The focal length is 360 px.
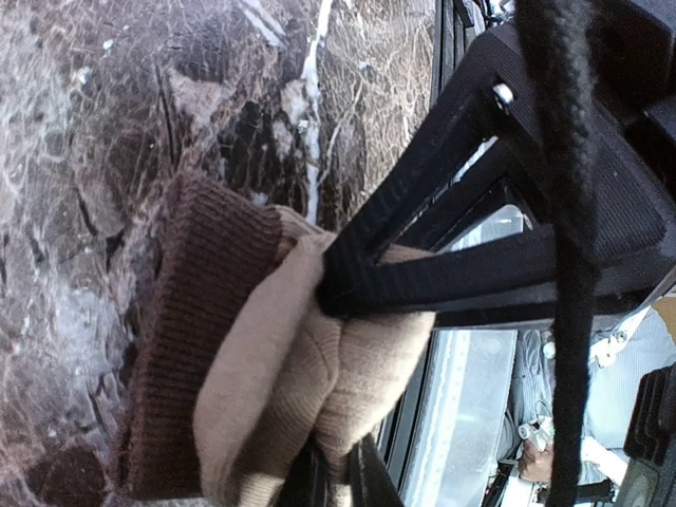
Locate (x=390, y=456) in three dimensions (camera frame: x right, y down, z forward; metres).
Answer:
(0.031, 0.101, 0.161)

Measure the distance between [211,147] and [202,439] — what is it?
0.06 m

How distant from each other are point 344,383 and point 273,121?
7.0 centimetres

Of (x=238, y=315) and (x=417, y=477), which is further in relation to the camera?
(x=417, y=477)

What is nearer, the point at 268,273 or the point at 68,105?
the point at 68,105

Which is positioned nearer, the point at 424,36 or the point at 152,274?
the point at 152,274

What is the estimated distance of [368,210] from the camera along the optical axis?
87 millimetres

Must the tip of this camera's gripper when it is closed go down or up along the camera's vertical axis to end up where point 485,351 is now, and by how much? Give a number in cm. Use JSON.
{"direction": "down", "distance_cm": 4.1}

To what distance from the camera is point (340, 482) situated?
0.07 meters

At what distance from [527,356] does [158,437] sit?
0.95 metres

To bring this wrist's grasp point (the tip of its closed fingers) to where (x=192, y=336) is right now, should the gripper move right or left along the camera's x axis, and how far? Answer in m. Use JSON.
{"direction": "left", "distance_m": 0.031}

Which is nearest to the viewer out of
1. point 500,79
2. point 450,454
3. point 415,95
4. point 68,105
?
point 68,105

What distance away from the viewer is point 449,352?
0.21m

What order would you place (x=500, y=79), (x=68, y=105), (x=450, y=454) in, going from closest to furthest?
(x=68, y=105) < (x=500, y=79) < (x=450, y=454)

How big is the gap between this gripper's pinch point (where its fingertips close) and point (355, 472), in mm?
24

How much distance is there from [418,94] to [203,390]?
179 millimetres

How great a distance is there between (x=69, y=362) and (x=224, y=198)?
0.05m

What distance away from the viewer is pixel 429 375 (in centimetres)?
19.8

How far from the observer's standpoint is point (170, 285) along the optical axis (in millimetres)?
68

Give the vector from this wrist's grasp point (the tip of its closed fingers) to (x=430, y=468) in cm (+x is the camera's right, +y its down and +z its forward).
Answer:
(6.4, 8.8, 11.4)

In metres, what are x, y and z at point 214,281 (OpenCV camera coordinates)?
(-0.025, 0.006, 0.076)

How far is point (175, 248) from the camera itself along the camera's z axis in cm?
6.9

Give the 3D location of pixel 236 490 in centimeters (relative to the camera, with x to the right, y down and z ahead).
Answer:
(-2.0, 5.1, 6.6)

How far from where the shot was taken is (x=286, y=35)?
0.313 feet

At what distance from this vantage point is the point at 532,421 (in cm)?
77.2

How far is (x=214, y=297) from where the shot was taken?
0.250 feet

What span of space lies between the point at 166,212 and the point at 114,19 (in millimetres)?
43
